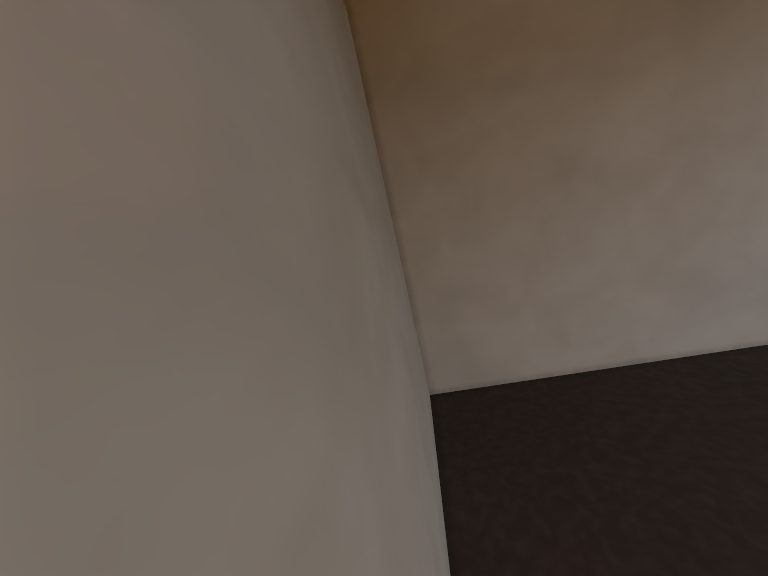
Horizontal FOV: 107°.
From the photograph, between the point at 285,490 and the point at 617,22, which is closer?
the point at 285,490

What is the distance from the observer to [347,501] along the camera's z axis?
0.241 metres

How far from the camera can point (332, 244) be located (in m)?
0.351

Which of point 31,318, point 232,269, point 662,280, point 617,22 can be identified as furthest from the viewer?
point 662,280

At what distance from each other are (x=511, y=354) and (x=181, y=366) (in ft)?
6.220

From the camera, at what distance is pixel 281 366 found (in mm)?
182

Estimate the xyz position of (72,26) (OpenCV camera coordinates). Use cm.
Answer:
(-10.6, -8.9, 9.7)

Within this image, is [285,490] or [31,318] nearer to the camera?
[31,318]

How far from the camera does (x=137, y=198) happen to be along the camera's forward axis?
0.353 feet

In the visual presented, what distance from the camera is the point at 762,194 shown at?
4.765ft

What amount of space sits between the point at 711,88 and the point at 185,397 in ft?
7.578

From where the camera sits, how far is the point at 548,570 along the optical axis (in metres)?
0.867

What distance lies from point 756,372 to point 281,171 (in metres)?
2.347

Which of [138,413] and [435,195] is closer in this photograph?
[138,413]

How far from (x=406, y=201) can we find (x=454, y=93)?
0.584 meters

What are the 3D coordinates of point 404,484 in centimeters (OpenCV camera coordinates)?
(3.5, 33.6, 48.8)

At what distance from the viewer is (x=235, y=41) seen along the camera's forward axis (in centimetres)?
20.9

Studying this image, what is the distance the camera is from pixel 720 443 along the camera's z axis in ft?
3.692

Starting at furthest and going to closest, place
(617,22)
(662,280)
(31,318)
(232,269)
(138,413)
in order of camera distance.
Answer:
(662,280)
(617,22)
(232,269)
(138,413)
(31,318)

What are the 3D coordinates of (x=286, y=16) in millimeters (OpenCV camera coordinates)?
(-121, -336, 354)

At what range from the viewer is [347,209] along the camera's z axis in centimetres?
48.1

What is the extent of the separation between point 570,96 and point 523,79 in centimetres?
25.0

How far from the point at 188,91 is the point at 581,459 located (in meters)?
1.617
